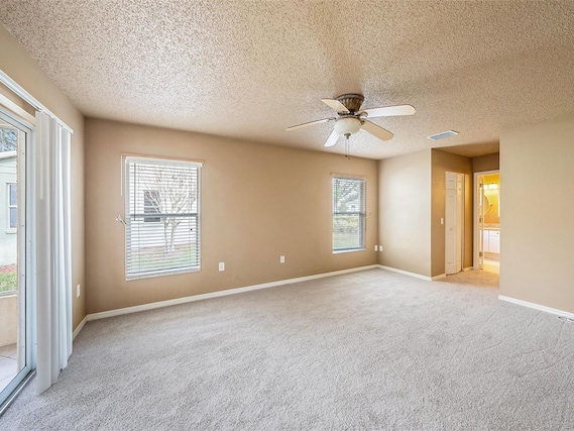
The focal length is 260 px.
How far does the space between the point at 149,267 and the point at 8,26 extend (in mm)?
2700

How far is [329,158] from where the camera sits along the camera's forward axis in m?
5.16

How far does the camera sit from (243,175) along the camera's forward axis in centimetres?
421

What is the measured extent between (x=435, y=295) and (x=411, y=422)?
2.85 meters

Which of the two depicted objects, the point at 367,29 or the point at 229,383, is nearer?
the point at 367,29

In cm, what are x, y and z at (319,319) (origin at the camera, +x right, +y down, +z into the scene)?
(40, 126, 311)

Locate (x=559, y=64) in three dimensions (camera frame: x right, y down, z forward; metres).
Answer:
(2.15, -1.20, 1.99)

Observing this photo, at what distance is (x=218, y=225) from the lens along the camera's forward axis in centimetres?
400

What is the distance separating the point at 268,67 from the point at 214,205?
7.75 ft

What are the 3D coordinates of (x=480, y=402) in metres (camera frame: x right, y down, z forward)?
(1.32, 1.27, 1.73)

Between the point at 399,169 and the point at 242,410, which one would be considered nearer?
the point at 242,410

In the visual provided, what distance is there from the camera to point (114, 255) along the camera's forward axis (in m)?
3.32

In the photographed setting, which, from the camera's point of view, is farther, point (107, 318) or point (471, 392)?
point (107, 318)

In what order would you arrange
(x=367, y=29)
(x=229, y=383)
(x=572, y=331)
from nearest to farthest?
(x=367, y=29), (x=229, y=383), (x=572, y=331)

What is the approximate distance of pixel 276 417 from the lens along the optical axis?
1.63 m

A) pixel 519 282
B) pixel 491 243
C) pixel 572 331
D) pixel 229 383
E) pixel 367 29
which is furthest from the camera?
pixel 491 243

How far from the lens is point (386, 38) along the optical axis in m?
1.72

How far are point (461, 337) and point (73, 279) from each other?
4.10 meters

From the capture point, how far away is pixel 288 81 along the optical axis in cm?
231

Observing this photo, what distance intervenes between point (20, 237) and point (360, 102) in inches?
126

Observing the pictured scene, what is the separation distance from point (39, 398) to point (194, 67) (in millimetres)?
2690

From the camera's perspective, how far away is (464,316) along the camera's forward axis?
315 centimetres

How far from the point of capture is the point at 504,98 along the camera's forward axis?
2.63 m
